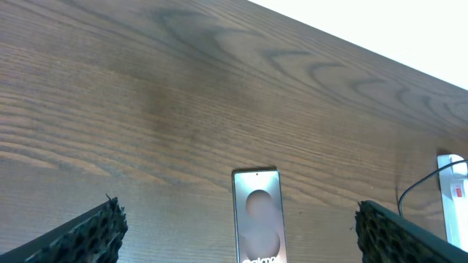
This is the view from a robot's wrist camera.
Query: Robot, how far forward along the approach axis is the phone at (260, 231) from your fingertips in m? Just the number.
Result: 0.178
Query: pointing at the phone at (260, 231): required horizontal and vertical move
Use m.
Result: right 0.037; down 0.212
